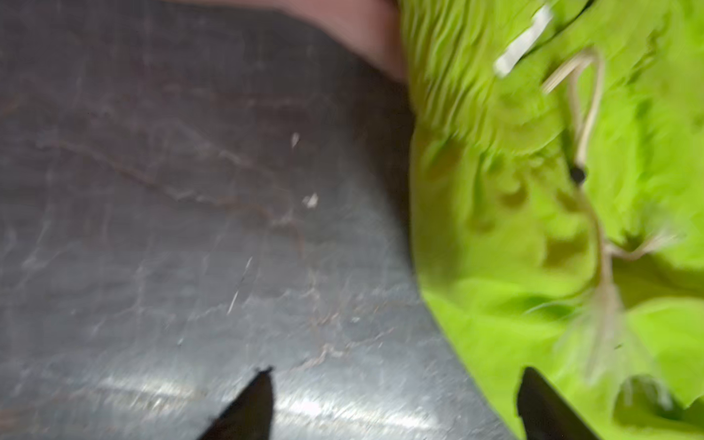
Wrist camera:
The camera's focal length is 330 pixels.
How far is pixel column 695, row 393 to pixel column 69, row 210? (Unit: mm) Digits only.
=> 369
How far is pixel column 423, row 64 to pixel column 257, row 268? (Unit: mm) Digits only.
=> 115
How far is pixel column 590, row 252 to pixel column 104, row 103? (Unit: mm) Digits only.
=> 212
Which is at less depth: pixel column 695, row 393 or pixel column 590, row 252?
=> pixel column 590, row 252
